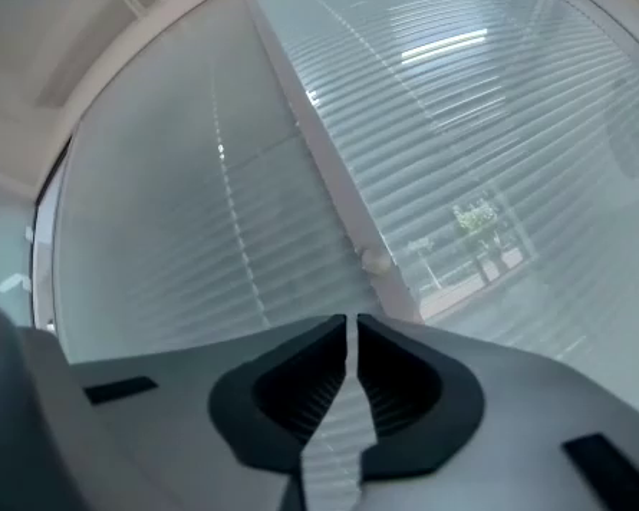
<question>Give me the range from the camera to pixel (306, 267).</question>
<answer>It's roughly 285 mm from the lens.</answer>
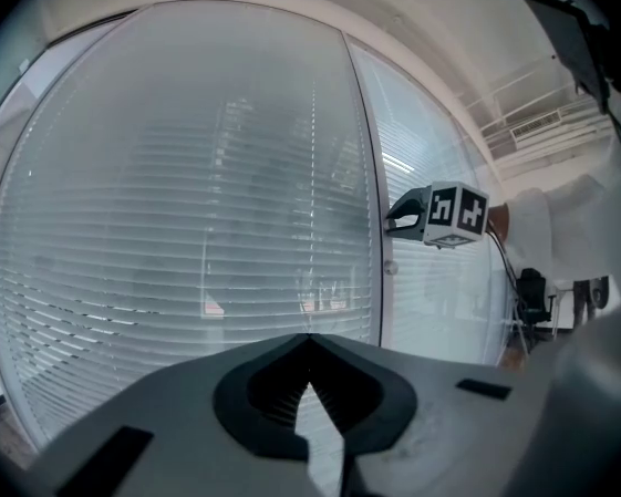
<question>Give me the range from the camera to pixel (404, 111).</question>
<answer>It's roughly 587 mm from the lens.</answer>
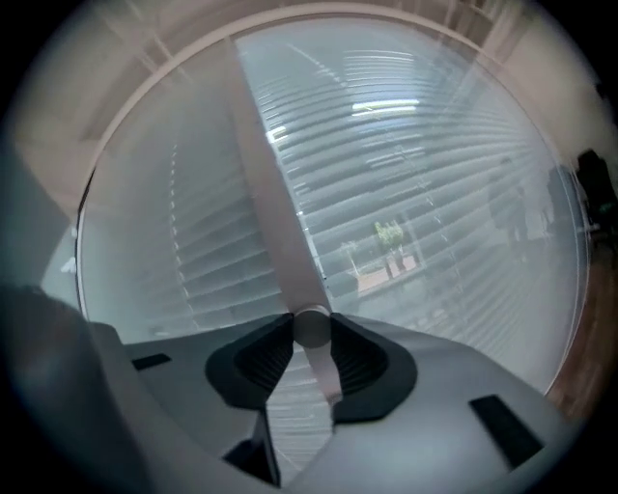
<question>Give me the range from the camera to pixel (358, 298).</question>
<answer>It's roughly 136 mm from the lens.</answer>
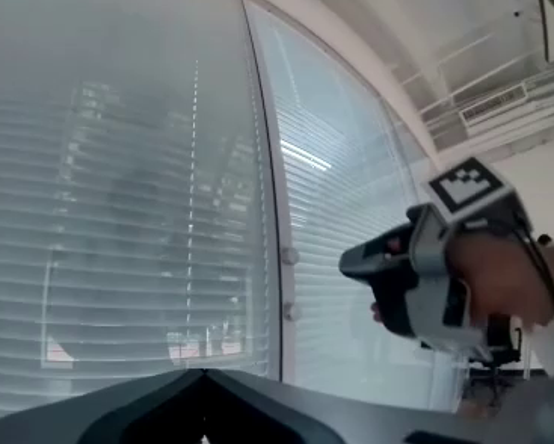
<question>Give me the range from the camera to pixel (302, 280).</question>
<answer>It's roughly 478 mm from the lens.</answer>
